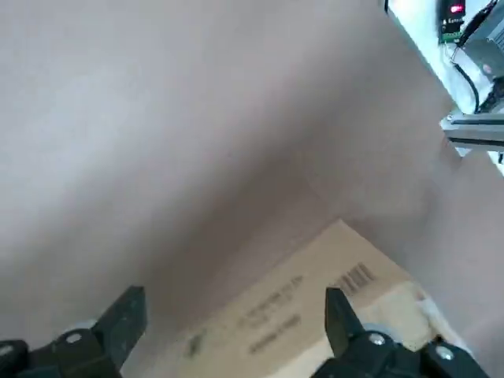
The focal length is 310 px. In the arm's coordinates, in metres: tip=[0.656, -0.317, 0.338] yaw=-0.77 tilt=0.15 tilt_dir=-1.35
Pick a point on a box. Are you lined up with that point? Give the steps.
Box: at (268, 334)
Spot straight below the gripper: (225, 181)
Offset right in the image ≈ 0.050 m
Offset up in the image ≈ -0.182 m
Image right, in the arm's axes = (cos(yaw), sin(yaw)) = (cos(-0.77), sin(-0.77)) = (0.718, -0.696)
Image up, in the arm's axes = (-sin(yaw), cos(yaw)) = (0.696, 0.718)
Move = offset right × image right + offset up × image up = 0.050 × (0.718, -0.696) + (-0.182) × (0.696, 0.718) = (-0.091, -0.165) m
Goal = tip + move = (0.656, -0.317) + (-0.091, -0.165) = (0.565, -0.482) m
Distance to move = √((-0.091)² + (-0.165)²) = 0.188 m
Lined up (within 0.02 m)? 0.188 ≥ 0.02, so no
